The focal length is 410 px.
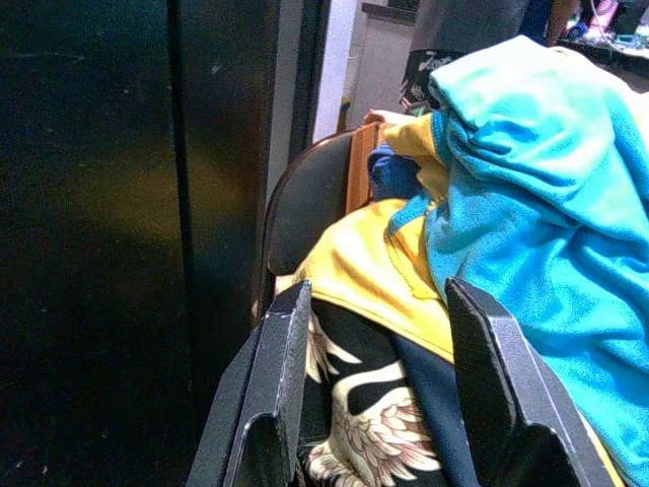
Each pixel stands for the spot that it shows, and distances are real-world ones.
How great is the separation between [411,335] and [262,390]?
15.7 centimetres

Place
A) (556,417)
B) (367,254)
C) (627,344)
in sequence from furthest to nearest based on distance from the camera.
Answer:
(367,254) > (627,344) > (556,417)

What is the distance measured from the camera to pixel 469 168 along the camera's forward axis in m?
0.218

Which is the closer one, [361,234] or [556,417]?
[556,417]

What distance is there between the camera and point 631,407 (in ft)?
0.636

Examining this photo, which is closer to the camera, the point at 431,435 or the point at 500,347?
the point at 500,347

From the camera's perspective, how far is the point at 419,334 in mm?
218

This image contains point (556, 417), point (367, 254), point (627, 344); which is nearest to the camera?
point (556, 417)

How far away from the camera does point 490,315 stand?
87mm

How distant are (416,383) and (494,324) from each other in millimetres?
139

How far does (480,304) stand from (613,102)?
0.199 m

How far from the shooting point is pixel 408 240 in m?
0.249

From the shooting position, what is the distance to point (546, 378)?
2.91 inches

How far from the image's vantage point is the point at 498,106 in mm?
214

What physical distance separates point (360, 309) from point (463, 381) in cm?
14.2

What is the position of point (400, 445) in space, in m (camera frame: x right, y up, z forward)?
(0.036, -0.103, 0.210)

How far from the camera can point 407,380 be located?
0.724 feet

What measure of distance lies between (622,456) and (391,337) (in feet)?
0.379

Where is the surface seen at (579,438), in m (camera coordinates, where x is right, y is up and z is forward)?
(0.039, -0.031, 0.065)

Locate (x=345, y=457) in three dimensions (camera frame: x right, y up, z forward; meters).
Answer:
(0.009, -0.124, 0.239)

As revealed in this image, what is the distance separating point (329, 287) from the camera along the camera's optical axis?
0.251 metres

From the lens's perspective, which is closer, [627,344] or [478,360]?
[478,360]

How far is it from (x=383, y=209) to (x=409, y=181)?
0.105ft
